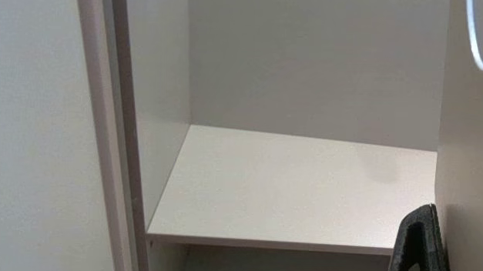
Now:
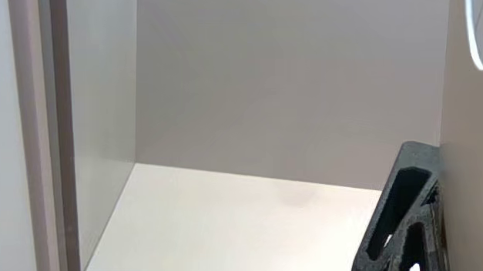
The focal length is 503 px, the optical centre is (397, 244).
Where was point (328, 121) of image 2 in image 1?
[374, 81]
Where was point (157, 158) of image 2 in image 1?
[212, 119]
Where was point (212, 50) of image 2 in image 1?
[261, 12]
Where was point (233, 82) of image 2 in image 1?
[282, 44]
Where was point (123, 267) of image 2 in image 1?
[183, 224]
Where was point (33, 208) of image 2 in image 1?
[104, 170]
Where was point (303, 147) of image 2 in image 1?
[349, 107]
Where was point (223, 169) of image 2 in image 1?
[273, 130]
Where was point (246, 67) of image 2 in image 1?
[293, 28]
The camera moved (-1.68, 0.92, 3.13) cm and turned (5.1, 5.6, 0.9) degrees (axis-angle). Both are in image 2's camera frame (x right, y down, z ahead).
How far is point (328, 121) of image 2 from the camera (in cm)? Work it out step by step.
Same point in image 1: (374, 81)
Lens distortion: small
Without the rotation = (374, 81) rotated by (-5.1, -5.6, -0.9) degrees = (323, 129)
Parallax in y = 129 - 121 = 8 px, too small to triangulate
Depth by eye ≈ 116.8 cm
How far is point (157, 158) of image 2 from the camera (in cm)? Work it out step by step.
Same point in image 1: (212, 119)
Lens distortion: small
Without the rotation = (212, 119) rotated by (-5.1, -5.6, -0.9) degrees = (156, 165)
Parallax in y = 165 - 158 = 7 px, too small to triangulate
Depth by eye ≈ 109.7 cm
